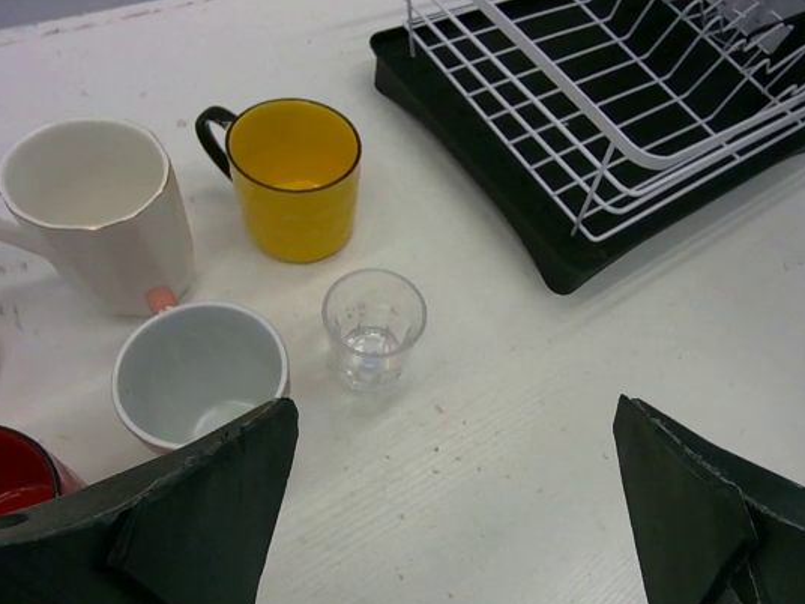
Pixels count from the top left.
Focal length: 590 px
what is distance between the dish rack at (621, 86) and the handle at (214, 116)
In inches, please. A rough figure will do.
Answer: Looks like 14 in.
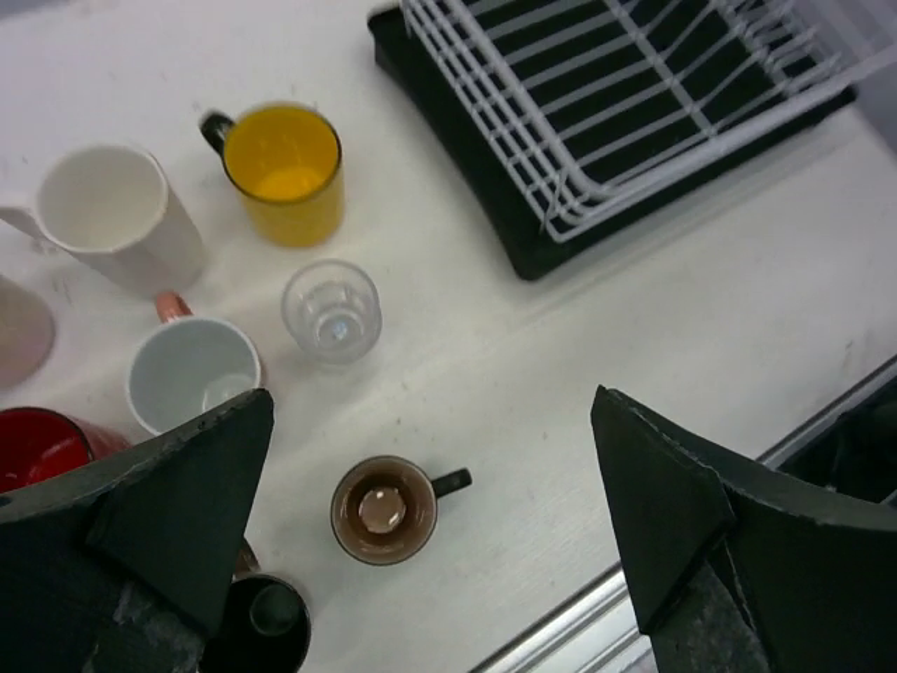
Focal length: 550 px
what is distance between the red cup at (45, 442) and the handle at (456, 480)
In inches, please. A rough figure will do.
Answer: Looks like 11 in.
